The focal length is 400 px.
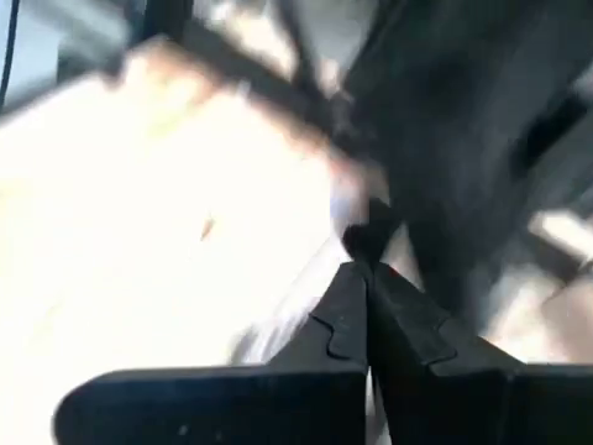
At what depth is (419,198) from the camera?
0.346 feet

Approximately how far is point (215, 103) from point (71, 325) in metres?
0.29

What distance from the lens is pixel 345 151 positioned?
0.12m

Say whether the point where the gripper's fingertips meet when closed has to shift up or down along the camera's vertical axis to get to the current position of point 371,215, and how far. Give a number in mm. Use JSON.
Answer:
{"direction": "up", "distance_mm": 20}

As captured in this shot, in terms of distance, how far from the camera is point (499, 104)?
0.316ft

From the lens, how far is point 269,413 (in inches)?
1.44

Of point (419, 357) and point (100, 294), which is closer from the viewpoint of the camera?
point (419, 357)

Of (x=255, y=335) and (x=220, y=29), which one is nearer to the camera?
(x=255, y=335)

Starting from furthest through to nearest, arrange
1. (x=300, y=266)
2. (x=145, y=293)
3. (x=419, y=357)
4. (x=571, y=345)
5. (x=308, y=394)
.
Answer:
(x=571, y=345), (x=300, y=266), (x=145, y=293), (x=419, y=357), (x=308, y=394)

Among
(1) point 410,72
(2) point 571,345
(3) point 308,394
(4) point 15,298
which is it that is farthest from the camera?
(2) point 571,345

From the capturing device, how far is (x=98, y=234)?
1.049ft

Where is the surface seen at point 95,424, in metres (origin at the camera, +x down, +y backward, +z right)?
(0.019, -0.038, -0.018)

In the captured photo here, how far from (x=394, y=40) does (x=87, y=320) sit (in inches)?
10.54

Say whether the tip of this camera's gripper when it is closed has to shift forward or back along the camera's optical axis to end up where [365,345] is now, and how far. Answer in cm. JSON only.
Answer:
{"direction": "back", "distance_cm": 4.3}

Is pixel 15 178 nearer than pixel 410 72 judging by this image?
No

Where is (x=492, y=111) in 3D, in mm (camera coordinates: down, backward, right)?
(-28, -97, 49)

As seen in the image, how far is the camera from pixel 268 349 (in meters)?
0.32

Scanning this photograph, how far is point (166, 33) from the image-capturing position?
1.627 feet

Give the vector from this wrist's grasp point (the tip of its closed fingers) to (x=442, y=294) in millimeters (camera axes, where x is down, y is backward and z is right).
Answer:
(2, -2, 21)

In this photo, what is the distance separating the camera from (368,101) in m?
0.11

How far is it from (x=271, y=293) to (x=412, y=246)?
0.25 metres

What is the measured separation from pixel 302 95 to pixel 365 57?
0.44 metres

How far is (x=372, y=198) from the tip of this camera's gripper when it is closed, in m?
0.03

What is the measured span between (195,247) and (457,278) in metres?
0.27

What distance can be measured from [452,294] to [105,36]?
0.50 m

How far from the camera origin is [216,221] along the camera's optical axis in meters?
0.37

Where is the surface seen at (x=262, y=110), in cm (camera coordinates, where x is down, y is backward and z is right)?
(-13.9, -50.6, -4.1)
